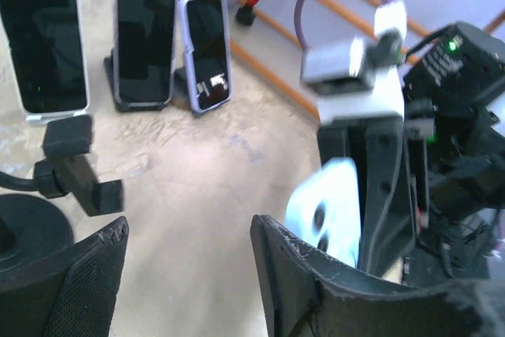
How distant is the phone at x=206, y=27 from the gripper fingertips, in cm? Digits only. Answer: 32.8
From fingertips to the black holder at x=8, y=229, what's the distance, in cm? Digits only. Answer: 19.7
